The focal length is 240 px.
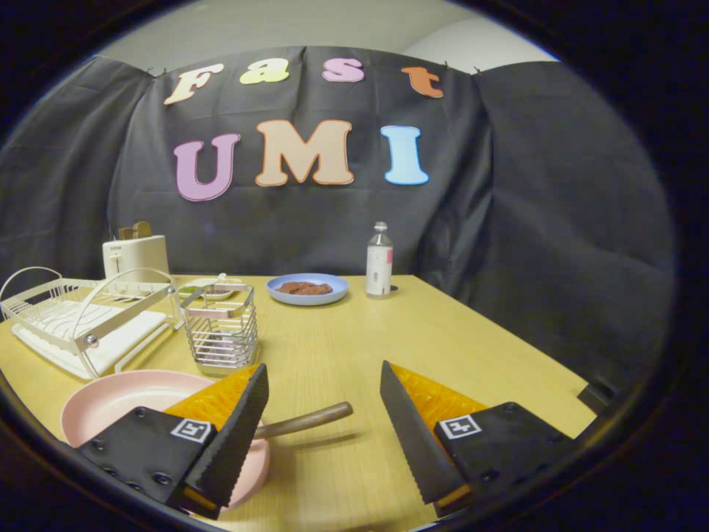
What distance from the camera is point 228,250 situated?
32.84 inches

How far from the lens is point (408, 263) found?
872 millimetres

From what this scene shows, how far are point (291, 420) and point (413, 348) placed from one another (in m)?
0.245

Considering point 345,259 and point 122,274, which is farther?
point 345,259

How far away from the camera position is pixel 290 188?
826 mm

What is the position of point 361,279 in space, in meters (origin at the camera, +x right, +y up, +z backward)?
(0.022, -0.048, -0.748)

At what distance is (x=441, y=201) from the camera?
844 mm

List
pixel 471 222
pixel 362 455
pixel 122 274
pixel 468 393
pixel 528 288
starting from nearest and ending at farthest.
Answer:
pixel 362 455, pixel 468 393, pixel 122 274, pixel 528 288, pixel 471 222

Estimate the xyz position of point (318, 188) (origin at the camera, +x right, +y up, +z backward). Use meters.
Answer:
(-0.125, 0.329, -0.840)

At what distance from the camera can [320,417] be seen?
0.143m

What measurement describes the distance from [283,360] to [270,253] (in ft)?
2.114

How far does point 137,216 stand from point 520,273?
5.228 feet

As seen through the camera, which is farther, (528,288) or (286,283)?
(528,288)

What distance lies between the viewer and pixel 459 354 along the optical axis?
0.322 metres

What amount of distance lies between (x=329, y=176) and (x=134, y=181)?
0.892m

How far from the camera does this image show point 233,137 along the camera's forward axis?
0.749 m

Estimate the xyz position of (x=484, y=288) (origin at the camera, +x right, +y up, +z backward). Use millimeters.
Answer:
(557, -102, -920)

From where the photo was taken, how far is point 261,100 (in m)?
0.729

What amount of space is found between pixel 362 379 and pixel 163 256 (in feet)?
2.222

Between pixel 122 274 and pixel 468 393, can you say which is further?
pixel 122 274

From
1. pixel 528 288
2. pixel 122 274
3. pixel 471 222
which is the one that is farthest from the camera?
pixel 471 222

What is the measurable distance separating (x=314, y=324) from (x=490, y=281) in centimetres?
80.5

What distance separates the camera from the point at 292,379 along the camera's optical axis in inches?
9.84
